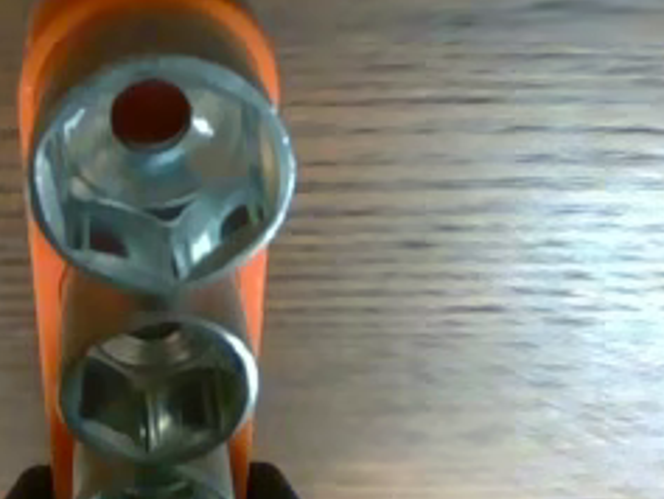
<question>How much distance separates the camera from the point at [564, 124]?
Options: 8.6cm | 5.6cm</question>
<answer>8.6cm</answer>
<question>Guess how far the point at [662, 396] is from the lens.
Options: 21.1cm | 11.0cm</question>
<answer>11.0cm</answer>
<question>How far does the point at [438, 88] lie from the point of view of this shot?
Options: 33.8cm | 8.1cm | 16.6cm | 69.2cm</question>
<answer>8.1cm</answer>
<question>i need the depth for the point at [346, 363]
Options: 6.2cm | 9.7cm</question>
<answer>9.7cm</answer>
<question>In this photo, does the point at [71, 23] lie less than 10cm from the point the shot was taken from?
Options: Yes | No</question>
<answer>Yes</answer>
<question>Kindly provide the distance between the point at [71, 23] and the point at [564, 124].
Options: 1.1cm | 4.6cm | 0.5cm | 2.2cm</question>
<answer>4.6cm</answer>
